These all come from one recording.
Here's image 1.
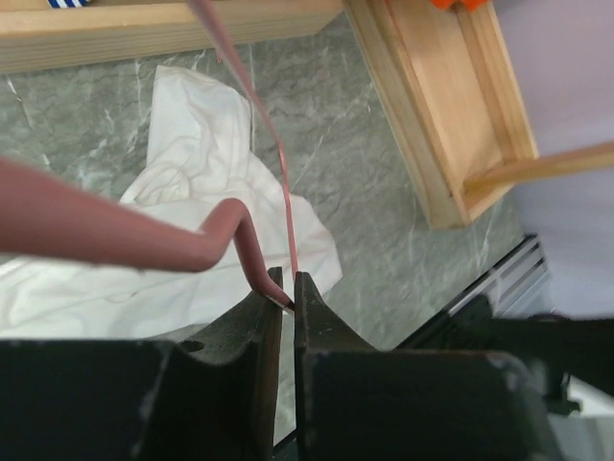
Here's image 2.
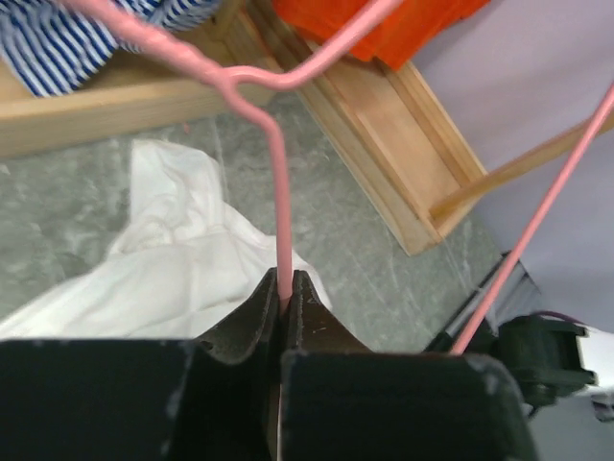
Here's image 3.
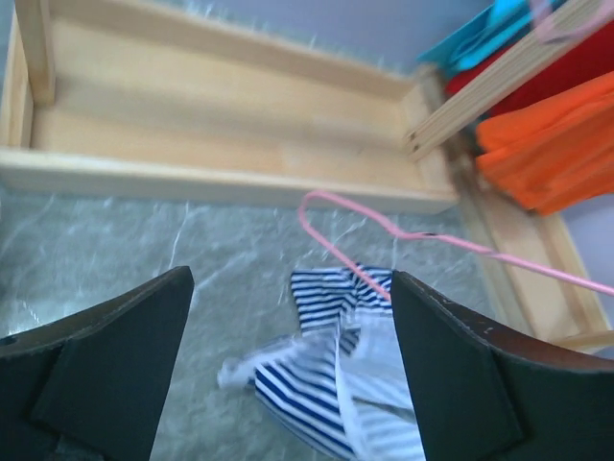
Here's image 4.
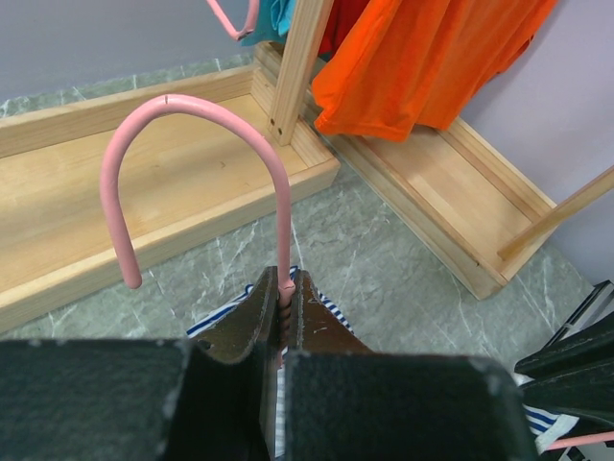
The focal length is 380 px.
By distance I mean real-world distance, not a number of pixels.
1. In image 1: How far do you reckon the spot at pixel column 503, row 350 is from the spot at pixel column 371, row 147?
Best guess: 0.274 metres.
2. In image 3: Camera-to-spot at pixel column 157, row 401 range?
I'd say 0.118 metres.
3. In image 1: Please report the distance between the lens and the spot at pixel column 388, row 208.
0.463 metres or so.
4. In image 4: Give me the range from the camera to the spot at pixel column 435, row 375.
Roughly 0.032 metres from the viewpoint.
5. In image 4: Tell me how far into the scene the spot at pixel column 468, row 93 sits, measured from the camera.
That's 0.610 metres.
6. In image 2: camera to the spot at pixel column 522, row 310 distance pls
Close to 0.628 metres.
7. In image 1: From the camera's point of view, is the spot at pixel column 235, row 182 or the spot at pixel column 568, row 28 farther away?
It's the spot at pixel column 568, row 28.
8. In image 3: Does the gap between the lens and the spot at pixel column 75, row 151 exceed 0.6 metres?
no
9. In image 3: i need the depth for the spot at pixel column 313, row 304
I'd say 0.443 metres.
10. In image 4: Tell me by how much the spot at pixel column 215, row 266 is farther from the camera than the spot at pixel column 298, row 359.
I'd say 0.441 metres.
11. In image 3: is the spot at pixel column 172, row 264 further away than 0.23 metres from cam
yes
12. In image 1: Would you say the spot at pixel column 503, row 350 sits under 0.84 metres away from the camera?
yes
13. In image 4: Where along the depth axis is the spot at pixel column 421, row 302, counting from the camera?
That's 0.525 metres.
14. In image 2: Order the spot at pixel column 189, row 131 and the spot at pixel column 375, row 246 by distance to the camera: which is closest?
the spot at pixel column 189, row 131
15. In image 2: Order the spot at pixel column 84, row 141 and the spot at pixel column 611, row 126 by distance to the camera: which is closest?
That's the spot at pixel column 84, row 141.
